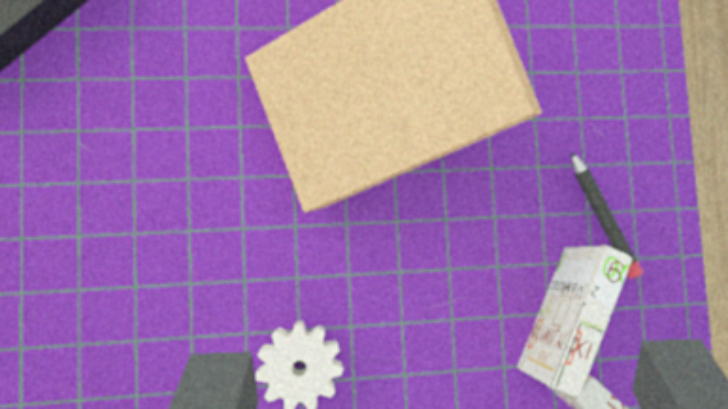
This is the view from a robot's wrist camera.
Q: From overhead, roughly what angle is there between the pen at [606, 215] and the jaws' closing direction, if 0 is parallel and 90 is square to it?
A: ~64°
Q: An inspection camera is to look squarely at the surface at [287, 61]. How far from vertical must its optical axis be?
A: ~34°
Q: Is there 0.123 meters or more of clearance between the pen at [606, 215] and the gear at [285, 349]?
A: Yes
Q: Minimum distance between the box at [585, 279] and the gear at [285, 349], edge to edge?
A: ~0.114 meters
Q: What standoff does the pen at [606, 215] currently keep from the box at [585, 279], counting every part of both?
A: ~0.018 meters
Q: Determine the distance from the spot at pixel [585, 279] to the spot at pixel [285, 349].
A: ~0.181 meters
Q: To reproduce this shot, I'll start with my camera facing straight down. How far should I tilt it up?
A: ~6°
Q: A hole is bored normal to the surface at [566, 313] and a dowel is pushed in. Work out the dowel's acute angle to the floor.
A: ~0°
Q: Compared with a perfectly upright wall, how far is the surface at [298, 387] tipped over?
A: ~89°
